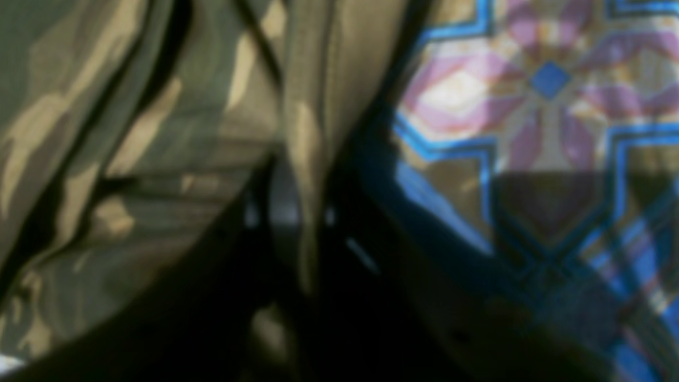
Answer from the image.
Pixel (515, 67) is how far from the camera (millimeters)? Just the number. 101
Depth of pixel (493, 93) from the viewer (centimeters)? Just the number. 10.2
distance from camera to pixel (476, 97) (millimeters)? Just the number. 103
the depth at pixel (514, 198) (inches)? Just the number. 4.1
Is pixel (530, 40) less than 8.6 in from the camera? Yes
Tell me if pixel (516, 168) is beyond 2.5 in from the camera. Yes
